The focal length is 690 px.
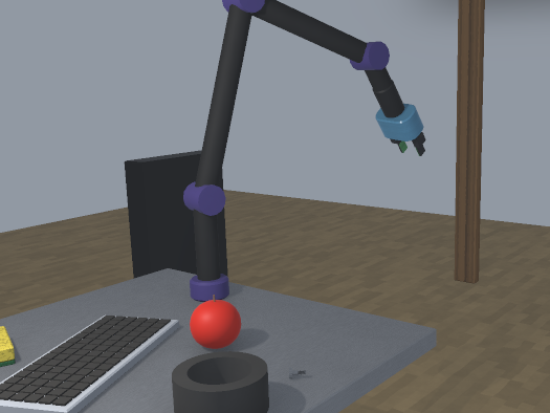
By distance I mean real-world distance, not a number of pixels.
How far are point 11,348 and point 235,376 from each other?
0.338 metres

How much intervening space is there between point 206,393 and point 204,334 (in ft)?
0.702

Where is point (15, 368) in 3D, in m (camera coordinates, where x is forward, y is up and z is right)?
(0.959, -0.221, -0.354)

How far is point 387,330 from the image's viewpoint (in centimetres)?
103.0

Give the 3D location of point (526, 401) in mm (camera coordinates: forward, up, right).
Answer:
(2371, -689, 887)

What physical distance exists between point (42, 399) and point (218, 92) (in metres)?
0.575

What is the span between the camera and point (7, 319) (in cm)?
116.0

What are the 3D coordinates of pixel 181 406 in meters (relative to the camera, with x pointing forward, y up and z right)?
(0.772, -0.223, -0.104)

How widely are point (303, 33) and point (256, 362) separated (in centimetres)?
64.2

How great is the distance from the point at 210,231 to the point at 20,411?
0.460 meters

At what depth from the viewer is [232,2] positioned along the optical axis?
1.170 meters

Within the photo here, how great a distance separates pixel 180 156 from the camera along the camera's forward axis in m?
2.254

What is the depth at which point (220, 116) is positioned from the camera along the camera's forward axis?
3.845ft

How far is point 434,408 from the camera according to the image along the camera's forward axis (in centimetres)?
236.3

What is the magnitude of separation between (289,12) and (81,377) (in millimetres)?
697

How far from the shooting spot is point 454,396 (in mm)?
2439

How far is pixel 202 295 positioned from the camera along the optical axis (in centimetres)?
119.5

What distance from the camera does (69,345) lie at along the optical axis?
987mm
